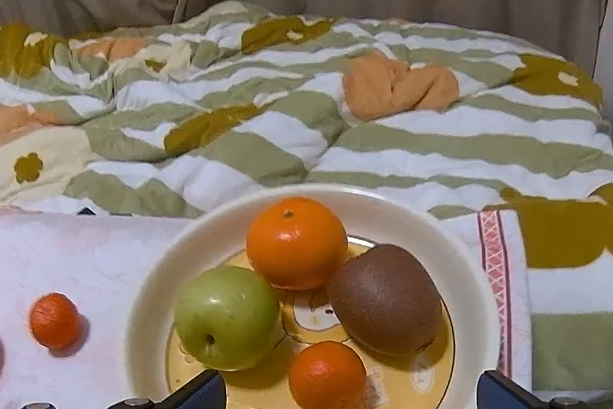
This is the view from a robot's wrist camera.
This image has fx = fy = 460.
Which side of the frame, right or left, would you cut away to lose the fuzzy brown oval kiwi while keeping the smooth green apple?
1) right 2) left
=> 1) right
With the camera turned upside down around its lens axis, which side of the fuzzy brown oval kiwi would the smooth green apple be on, right or left?
1) right 2) left
=> 1) right
